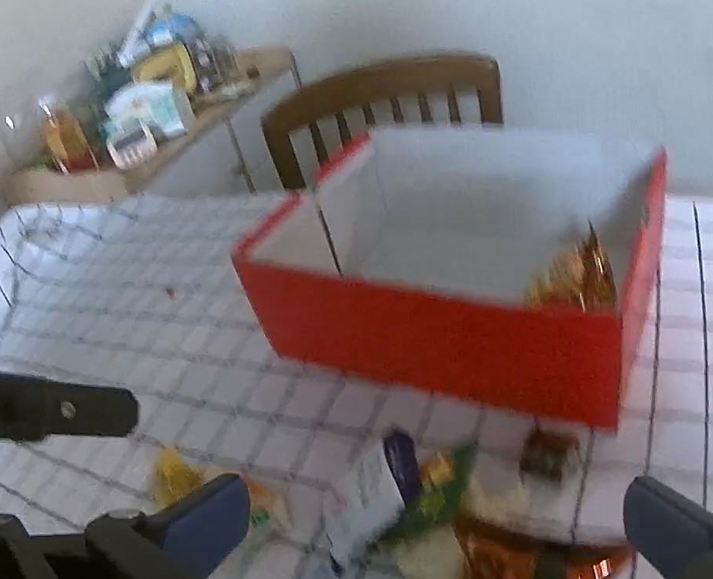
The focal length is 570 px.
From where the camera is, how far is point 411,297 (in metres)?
0.335

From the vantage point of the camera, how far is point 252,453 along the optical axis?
15.88 inches

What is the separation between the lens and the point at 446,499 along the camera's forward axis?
269 mm

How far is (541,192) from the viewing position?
0.485m

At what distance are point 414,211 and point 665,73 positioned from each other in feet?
2.595

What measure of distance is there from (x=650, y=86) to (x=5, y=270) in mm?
1200

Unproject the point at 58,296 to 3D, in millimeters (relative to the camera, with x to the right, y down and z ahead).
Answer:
(-394, 1, 695)

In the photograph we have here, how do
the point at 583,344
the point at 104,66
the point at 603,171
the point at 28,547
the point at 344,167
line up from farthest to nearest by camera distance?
the point at 104,66, the point at 344,167, the point at 603,171, the point at 583,344, the point at 28,547

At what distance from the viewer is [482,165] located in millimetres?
500

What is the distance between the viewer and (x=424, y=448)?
1.208 feet

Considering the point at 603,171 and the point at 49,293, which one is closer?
the point at 603,171

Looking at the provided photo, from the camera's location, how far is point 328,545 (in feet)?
1.078

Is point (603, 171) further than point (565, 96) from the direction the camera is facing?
No

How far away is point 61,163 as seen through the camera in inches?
34.25

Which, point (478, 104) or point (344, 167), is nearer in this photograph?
point (344, 167)

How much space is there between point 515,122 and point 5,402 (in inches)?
47.43

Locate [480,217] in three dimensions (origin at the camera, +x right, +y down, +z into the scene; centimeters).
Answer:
(11.5, -6.9, 53.4)

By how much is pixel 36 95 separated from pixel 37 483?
787mm

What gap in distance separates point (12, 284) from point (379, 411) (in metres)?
0.611

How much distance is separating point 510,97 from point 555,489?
102.4cm

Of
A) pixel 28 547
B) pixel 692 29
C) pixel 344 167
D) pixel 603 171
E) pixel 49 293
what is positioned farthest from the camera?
pixel 692 29

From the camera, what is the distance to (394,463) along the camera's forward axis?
31.0 cm

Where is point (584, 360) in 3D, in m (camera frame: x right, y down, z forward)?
(0.125, 0.038, 0.302)
